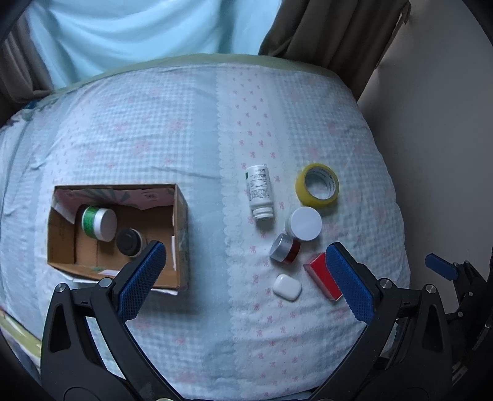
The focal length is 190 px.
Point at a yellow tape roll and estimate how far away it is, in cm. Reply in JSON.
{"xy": [317, 188], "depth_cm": 40.2}
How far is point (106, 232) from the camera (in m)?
0.281
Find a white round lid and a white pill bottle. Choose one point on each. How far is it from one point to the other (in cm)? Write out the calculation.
White round lid: at (305, 223), depth ≈ 33.5 cm
White pill bottle: at (260, 191), depth ≈ 34.3 cm
Difference in the image plane ≈ 10.2 cm
Depth difference = 34.3 - 33.5 = 0.8 cm
Total distance = sqrt(difference in the image plane^2 + depth difference^2) = sqrt(10.2^2 + 0.8^2) = 10.2 cm
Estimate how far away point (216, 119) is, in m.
0.435
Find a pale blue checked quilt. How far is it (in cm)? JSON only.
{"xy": [154, 130], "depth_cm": 40.7}
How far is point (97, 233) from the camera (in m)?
0.262
